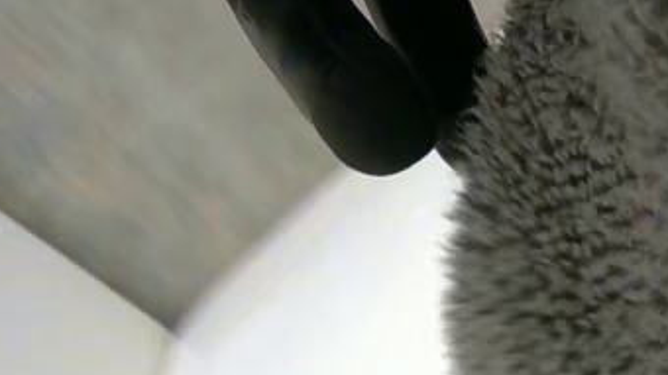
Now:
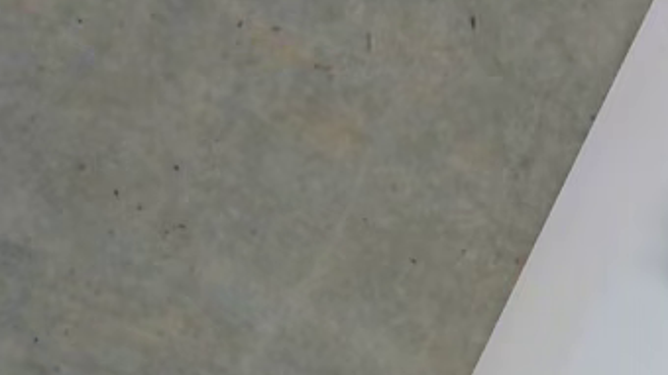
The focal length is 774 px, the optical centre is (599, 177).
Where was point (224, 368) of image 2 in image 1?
[107, 131]
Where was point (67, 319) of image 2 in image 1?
out of view
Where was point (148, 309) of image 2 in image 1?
[62, 63]
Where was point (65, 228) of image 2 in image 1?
out of view
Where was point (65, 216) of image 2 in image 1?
out of view
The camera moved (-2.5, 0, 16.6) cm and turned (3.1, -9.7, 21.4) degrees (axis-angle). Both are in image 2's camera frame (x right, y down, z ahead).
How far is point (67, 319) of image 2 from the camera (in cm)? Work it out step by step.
In image 1: out of view, so can't triangulate
Depth by eye: about 45.6 cm
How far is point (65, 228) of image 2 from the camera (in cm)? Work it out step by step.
In image 1: out of view, so can't triangulate
Depth by eye: about 44.9 cm
